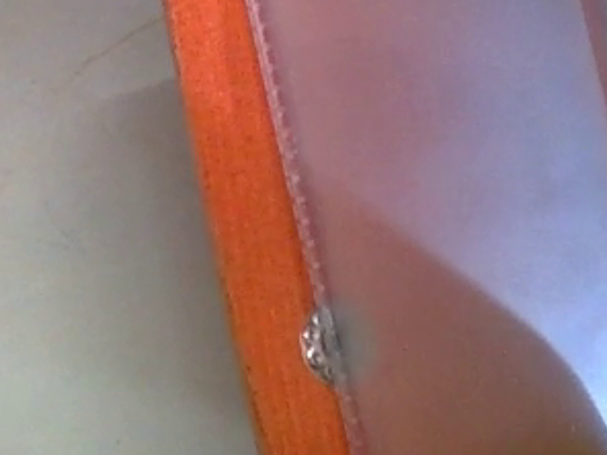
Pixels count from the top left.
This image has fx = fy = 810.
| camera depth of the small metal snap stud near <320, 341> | 0.08 metres |
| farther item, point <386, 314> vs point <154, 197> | point <154, 197> |
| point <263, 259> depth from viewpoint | 0.08 metres |
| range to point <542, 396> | 0.10 metres |
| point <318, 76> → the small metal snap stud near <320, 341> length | 0.03 metres |
